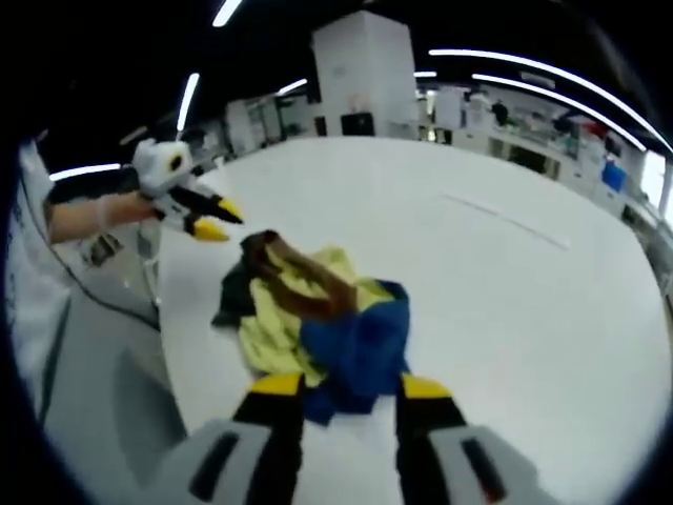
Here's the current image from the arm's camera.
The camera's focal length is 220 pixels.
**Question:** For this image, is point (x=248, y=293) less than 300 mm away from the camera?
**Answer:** Yes

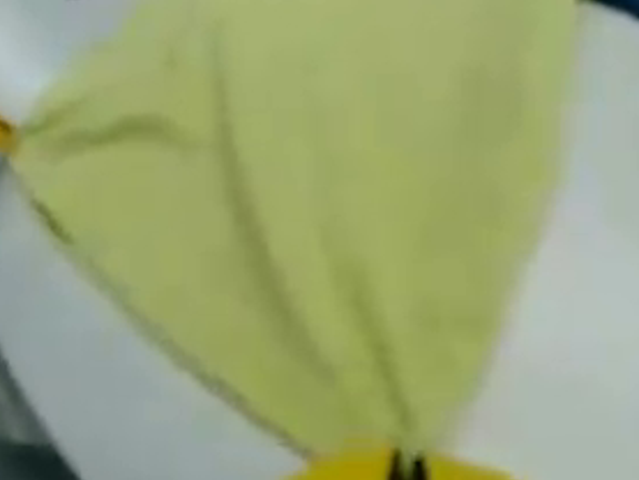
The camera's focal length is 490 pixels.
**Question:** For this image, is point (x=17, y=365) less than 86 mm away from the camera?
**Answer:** No

